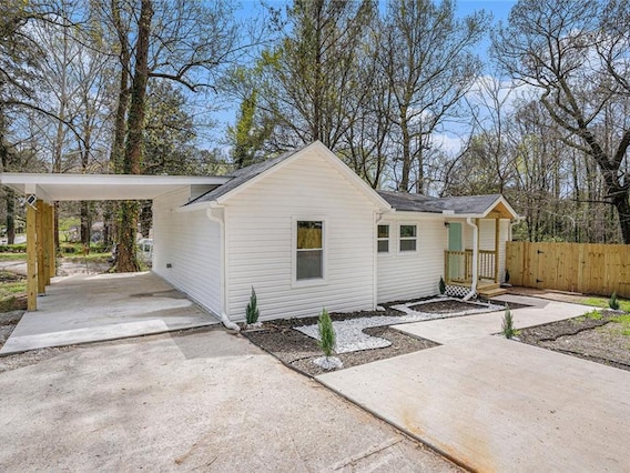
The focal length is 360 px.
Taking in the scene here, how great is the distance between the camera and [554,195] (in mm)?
18083

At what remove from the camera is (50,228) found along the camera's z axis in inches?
443

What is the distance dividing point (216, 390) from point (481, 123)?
1934 centimetres

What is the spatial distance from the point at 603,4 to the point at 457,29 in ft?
19.6

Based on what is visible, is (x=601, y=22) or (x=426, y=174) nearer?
(x=601, y=22)

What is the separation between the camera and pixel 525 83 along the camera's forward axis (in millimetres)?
14707

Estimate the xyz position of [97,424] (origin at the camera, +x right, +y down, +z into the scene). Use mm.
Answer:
(-2078, 1793, 3440)

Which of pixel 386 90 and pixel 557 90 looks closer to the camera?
pixel 557 90

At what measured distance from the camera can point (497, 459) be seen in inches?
116

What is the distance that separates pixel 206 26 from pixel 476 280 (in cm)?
1244

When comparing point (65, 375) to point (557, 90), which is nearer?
point (65, 375)

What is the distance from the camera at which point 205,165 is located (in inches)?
745

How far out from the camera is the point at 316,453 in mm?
3023

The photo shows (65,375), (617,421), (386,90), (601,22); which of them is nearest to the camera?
(617,421)

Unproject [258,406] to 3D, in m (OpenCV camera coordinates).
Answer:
(-0.59, 1.80, 3.81)

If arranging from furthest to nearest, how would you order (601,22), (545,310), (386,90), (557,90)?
(386,90) → (557,90) → (601,22) → (545,310)

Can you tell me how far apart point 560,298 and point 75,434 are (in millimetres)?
12243

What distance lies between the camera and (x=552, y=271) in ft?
40.6

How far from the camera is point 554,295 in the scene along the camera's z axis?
11.3 meters

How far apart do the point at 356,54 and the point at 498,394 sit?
1552cm

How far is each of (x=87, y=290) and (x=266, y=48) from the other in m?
11.2

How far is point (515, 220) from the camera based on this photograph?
45.0ft

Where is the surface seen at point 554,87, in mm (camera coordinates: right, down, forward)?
(9178, -5724, 13750)
